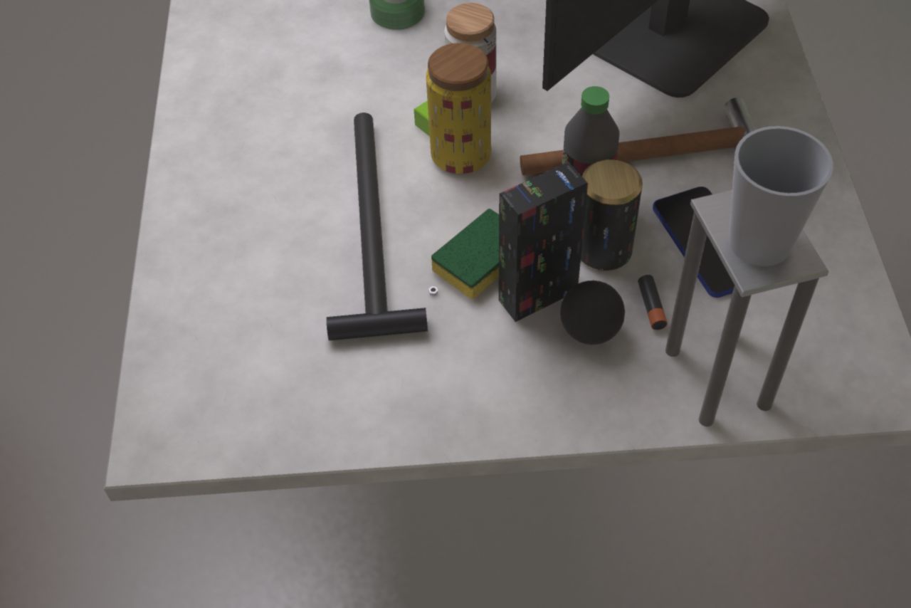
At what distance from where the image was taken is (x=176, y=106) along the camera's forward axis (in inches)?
58.95

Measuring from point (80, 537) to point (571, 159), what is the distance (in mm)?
1309

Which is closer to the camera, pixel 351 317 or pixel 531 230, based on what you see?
pixel 531 230

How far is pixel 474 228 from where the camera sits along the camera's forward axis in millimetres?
1320

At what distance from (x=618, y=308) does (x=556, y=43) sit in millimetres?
322

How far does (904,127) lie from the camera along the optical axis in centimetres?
268.0

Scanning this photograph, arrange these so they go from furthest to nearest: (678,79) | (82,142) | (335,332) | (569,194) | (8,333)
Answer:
(82,142) → (8,333) → (678,79) → (335,332) → (569,194)

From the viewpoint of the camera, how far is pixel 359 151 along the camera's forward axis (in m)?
1.406

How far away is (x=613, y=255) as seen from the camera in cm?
128.6

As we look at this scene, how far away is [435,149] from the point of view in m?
1.390

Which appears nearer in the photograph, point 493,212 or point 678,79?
point 493,212

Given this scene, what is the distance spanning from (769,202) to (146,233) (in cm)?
76.3

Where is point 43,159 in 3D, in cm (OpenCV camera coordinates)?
(-97.4, -34.1, 269.3)

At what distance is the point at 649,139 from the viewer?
4.598ft

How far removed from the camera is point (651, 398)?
1207 millimetres

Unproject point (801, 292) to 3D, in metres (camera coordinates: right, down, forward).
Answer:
(0.315, -0.010, 1.034)

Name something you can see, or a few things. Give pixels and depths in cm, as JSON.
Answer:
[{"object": "ball", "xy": [592, 312], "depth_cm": 119.9}, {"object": "box", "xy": [541, 240], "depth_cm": 118.0}]

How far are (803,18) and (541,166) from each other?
181.7 cm
